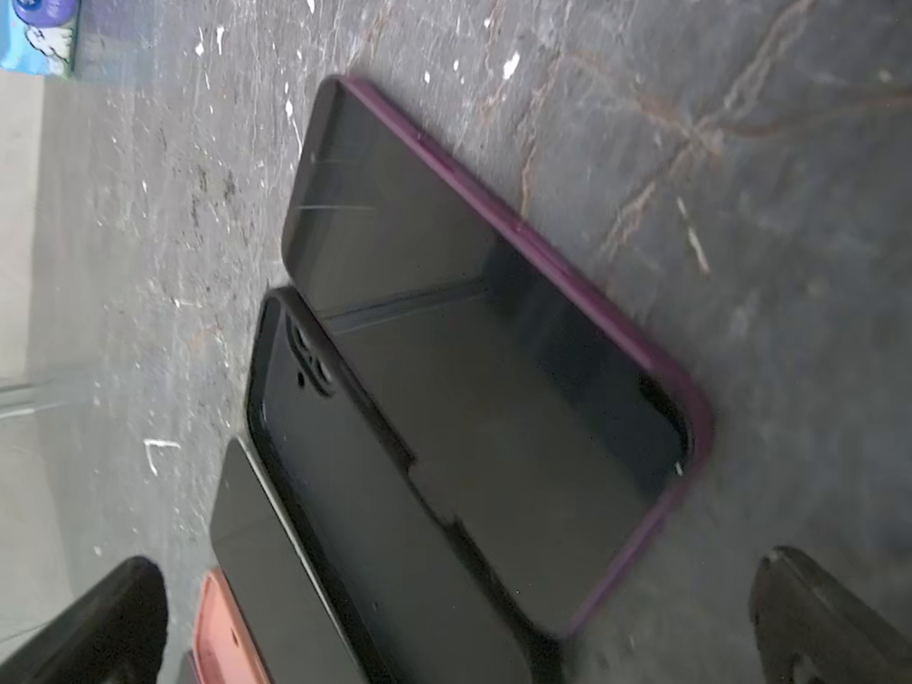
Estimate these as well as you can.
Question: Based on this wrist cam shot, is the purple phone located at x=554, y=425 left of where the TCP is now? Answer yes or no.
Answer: no

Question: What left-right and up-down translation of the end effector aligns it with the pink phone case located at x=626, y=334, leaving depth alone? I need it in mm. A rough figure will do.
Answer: Move the gripper 35 mm right and 18 mm up.

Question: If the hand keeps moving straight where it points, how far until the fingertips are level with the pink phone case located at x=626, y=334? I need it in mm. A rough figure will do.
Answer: Roughly 42 mm ahead of the tips.

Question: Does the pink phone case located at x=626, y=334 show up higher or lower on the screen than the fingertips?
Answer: The pink phone case located at x=626, y=334 is higher in the image.

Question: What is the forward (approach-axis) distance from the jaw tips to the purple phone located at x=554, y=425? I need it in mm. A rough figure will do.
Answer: About 46 mm.

